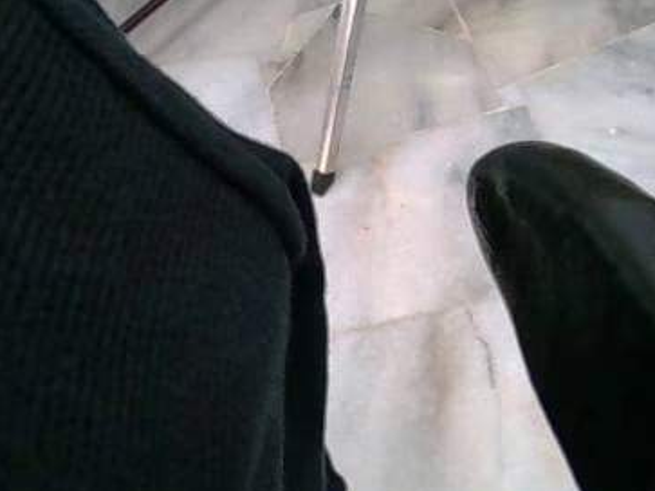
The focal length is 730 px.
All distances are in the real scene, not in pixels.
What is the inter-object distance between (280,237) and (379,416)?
27.96 inches

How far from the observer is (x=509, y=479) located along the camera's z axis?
0.72 meters

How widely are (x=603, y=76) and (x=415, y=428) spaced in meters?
0.50

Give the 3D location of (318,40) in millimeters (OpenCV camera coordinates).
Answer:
(-13, -308, 1088)

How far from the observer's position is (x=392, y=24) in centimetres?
107.3

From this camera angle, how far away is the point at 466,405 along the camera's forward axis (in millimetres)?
769

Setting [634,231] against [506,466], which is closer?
[634,231]

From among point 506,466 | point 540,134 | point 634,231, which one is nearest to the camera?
point 634,231

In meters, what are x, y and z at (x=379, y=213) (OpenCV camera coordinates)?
(0.064, -0.040, 0.908)

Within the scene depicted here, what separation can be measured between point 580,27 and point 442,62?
177 mm

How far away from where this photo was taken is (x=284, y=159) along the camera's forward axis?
0.371 feet

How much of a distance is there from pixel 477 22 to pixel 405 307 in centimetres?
44.4

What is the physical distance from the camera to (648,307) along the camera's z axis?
0.07 m

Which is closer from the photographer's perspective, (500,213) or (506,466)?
(500,213)

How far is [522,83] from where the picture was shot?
3.138 feet

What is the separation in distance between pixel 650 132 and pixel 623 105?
0.161 feet

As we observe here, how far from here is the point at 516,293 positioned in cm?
8.7

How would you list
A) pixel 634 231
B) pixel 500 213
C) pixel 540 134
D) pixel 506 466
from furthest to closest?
pixel 540 134 > pixel 506 466 > pixel 500 213 > pixel 634 231

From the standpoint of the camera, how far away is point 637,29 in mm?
962

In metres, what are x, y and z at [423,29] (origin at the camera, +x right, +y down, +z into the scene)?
(0.136, -0.309, 1.050)

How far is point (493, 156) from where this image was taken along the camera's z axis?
0.312ft

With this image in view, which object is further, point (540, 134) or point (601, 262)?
point (540, 134)

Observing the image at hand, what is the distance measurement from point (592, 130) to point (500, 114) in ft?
0.36
